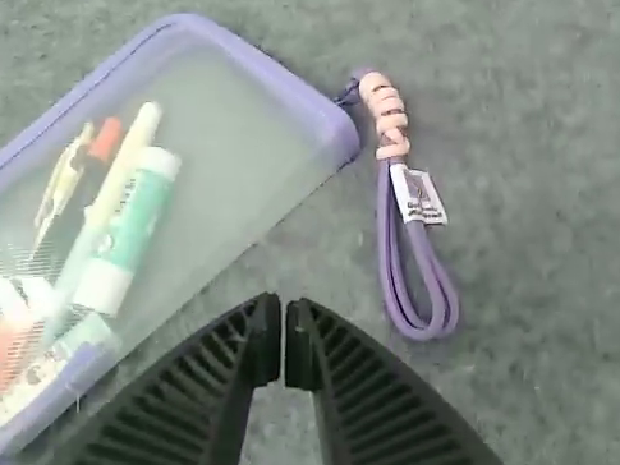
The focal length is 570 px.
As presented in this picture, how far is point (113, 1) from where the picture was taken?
34.1 centimetres

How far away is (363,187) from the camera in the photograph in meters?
0.28

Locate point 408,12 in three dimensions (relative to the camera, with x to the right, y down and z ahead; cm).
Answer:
(5.6, -12.6, 32.5)

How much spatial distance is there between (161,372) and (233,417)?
1.5cm

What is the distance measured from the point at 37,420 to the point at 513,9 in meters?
0.31

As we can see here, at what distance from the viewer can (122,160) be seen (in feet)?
0.95

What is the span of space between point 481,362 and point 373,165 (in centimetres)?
10.6

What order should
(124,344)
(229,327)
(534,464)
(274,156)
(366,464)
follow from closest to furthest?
(366,464), (229,327), (534,464), (124,344), (274,156)

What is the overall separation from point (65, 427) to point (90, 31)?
21.6 centimetres

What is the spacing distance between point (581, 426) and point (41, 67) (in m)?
0.32

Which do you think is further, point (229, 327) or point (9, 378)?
point (9, 378)

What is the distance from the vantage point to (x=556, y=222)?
0.27 metres

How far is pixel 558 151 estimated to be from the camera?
282 mm

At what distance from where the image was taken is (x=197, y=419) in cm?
9.3

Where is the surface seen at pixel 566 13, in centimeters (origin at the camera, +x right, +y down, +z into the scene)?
(14.4, -12.3, 31.7)

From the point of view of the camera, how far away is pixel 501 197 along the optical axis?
274 mm

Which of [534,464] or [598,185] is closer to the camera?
[534,464]

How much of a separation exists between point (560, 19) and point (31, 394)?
32.0 centimetres

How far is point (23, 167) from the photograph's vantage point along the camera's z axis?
0.959 ft

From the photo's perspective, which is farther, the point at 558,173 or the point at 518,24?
the point at 518,24

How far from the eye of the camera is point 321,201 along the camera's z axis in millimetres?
280

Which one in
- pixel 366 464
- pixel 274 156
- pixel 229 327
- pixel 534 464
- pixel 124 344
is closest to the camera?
pixel 366 464

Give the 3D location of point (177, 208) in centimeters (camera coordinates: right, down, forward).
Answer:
(-6.5, -1.2, 28.3)
